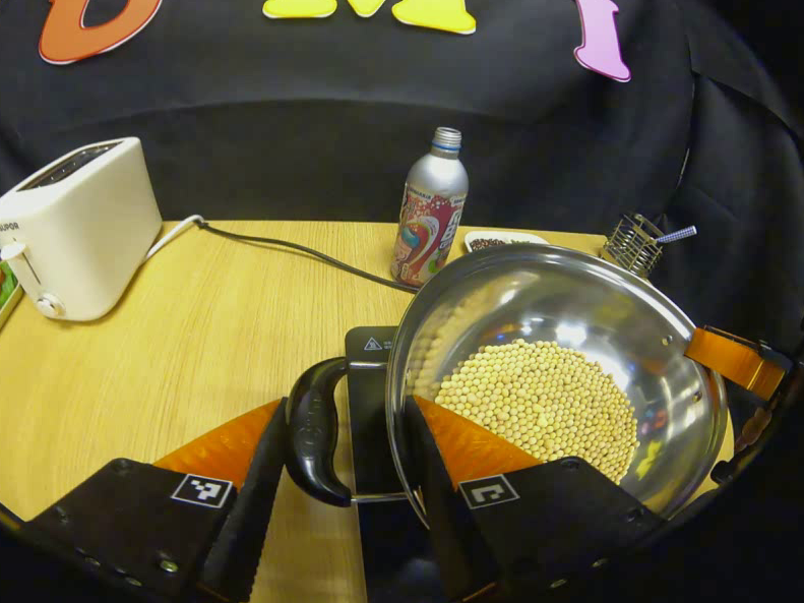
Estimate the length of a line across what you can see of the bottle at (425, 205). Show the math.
Real span ~ 5.7 cm
Opposite edges: (402, 201), (460, 212)
Span in pixels = sqrt((460 - 402)**2 + (212 - 201)**2) = 59 px
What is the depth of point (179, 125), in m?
0.40
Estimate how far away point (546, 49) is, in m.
0.36
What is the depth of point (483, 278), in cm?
19.9
